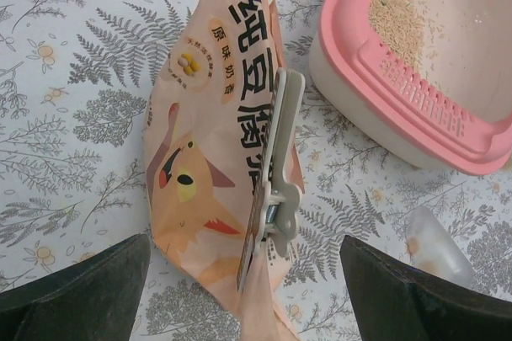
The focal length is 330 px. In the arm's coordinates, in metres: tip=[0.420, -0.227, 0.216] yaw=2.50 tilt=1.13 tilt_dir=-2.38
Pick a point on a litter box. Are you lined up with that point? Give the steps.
Litter box: pixel (461, 122)
Going straight down, the gripper lands at: (201, 257)
Error right in the picture ~ 0.278 m
Error up in the picture ~ 0.151 m
Picture right, in the arm's axes = (cos(yaw), sin(yaw)) = (cos(2.50), sin(2.50)) = (-0.801, 0.598)
Picture up, in the arm's axes = (-sin(yaw), cos(yaw)) = (-0.598, -0.801)
Move = error right * picture right + error up * picture up = 0.278 * (-0.801, 0.598) + 0.151 * (-0.598, -0.801) = (-0.313, 0.045) m
New position = tip + move = (0.420, -0.227) + (-0.313, 0.045) = (0.107, -0.182) m
Length of the move = sqrt((-0.313)**2 + 0.045**2) = 0.316 m
Lined up (within 0.02 m)? 0.316 >= 0.02, so no
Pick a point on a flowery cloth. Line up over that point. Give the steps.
Flowery cloth: pixel (72, 65)
Going straight down, the gripper lands at: (201, 257)
Error right in the picture ~ -0.118 m
Error up in the picture ~ 0.189 m
Picture right, in the arm's axes = (cos(yaw), sin(yaw)) = (cos(2.50), sin(2.50)) = (-0.801, 0.598)
Picture up, in the arm's axes = (-sin(yaw), cos(yaw)) = (-0.598, -0.801)
Move = error right * picture right + error up * picture up = -0.118 * (-0.801, 0.598) + 0.189 * (-0.598, -0.801) = (-0.019, -0.222) m
New position = tip + move = (0.420, -0.227) + (-0.019, -0.222) = (0.401, -0.449) m
Length of the move = sqrt((-0.019)**2 + (-0.222)**2) = 0.223 m
Lined up already (within 0.02 m)? 0.223 >= 0.02, so no
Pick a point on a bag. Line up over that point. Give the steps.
Bag: pixel (209, 105)
Going straight down, the gripper lands at: (201, 257)
Error right in the picture ~ -0.007 m (as if seen from straight overhead; perspective puts the point's pixel right of the landing spot)
Error up in the picture ~ 0.098 m
Picture right, in the arm's axes = (cos(yaw), sin(yaw)) = (cos(2.50), sin(2.50)) = (-0.801, 0.598)
Picture up, in the arm's axes = (-sin(yaw), cos(yaw)) = (-0.598, -0.801)
Move = error right * picture right + error up * picture up = -0.007 * (-0.801, 0.598) + 0.098 * (-0.598, -0.801) = (-0.053, -0.083) m
New position = tip + move = (0.420, -0.227) + (-0.053, -0.083) = (0.367, -0.310) m
Length of the move = sqrt((-0.053)**2 + (-0.083)**2) = 0.098 m
Lined up already (within 0.02 m)? 0.098 >= 0.02, so no
